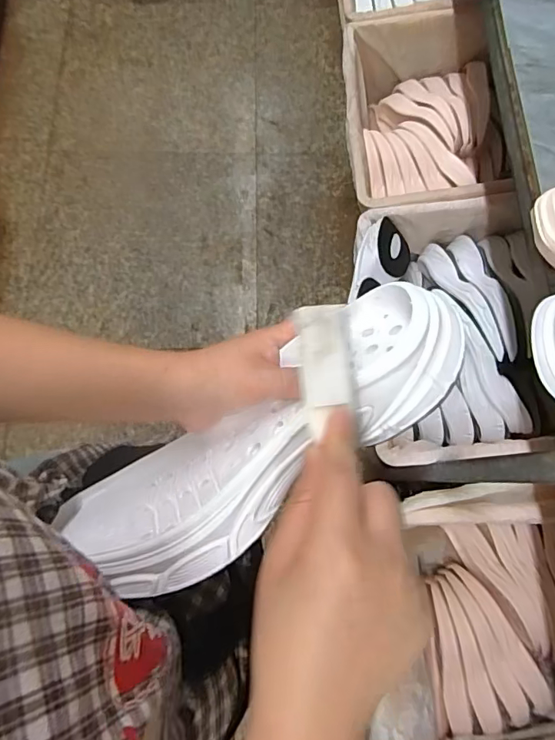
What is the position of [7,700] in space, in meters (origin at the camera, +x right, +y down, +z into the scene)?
(-0.087, 0.106, 0.192)

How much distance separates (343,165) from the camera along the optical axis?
145.1 cm

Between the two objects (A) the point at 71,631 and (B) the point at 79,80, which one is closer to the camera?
(A) the point at 71,631

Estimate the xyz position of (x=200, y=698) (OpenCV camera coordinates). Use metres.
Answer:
(-0.051, 0.229, 0.397)

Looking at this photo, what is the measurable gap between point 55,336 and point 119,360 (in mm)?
46

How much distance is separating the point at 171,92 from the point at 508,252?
3.999 ft

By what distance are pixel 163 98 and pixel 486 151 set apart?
1.067m

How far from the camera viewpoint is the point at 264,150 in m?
1.493

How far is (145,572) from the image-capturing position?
31.2cm

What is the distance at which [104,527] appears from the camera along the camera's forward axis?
1.211 ft

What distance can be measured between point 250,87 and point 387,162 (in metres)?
0.741

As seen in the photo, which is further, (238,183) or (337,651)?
(238,183)

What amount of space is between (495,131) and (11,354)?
42.59 inches

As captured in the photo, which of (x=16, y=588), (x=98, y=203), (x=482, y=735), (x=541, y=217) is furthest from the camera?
(x=98, y=203)

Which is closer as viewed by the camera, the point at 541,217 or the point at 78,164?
the point at 541,217

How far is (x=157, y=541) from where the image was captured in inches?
12.05

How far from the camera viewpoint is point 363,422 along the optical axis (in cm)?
30.1

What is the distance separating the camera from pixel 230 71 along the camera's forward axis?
5.051ft

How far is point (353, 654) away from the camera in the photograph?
223 mm

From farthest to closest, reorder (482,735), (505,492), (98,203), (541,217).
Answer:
(98,203) → (482,735) → (505,492) → (541,217)

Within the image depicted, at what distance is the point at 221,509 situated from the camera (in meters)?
0.302

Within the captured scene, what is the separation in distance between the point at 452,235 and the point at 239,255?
0.681 m

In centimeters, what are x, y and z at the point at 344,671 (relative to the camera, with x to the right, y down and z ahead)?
(2.9, 12.2, 22.2)
